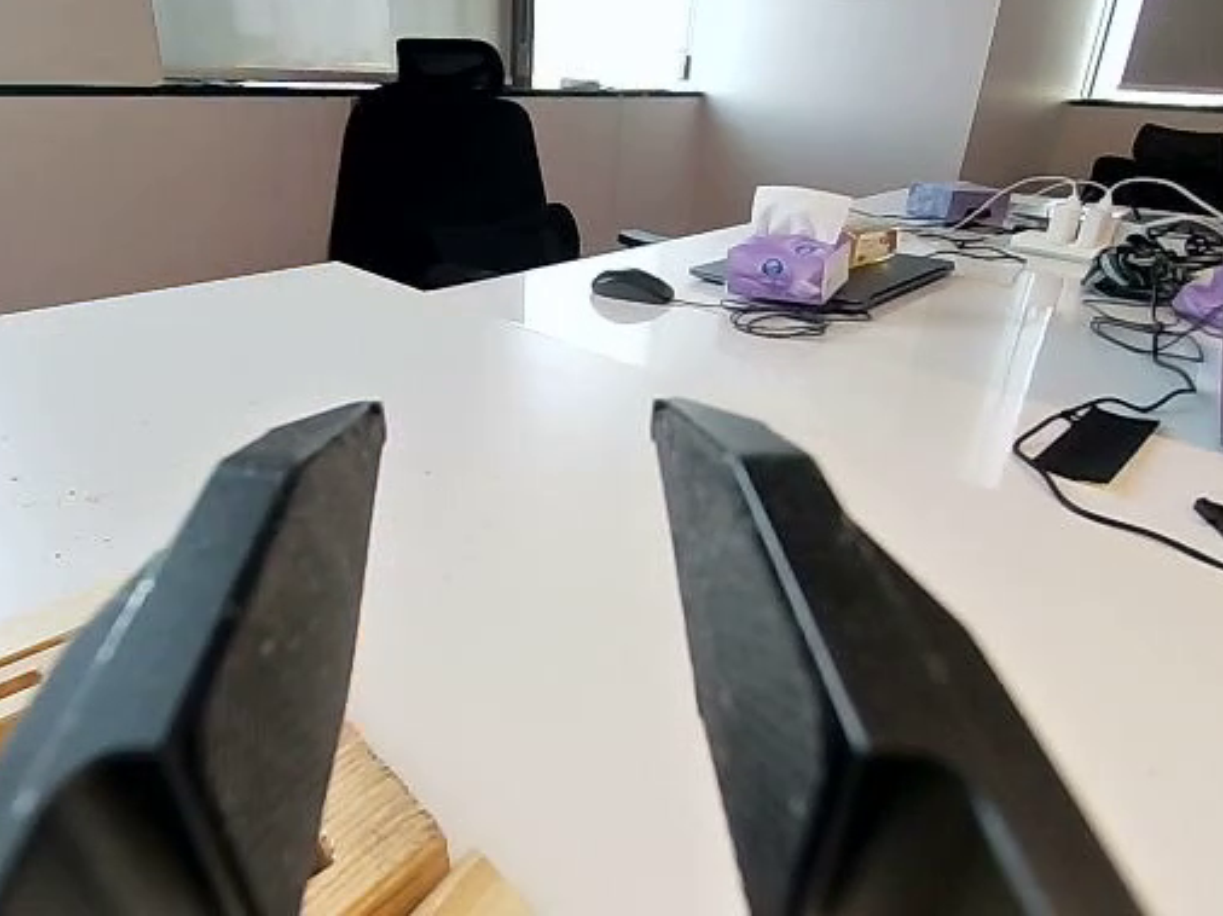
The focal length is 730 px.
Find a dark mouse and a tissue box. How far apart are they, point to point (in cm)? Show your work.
Dark mouse: pixel (632, 286), depth ≈ 87.7 cm
Tissue box: pixel (781, 269), depth ≈ 82.8 cm
Gap across the image ≈ 16.4 cm
Depth gap = 87.7 − 82.8 = 4.9 cm
Total distance = √(gap across the image² + depth gap²) = √(16.4² + 4.9²) = 17.1 cm
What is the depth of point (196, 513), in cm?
6.9
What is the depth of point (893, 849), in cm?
5.5
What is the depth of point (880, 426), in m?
0.576
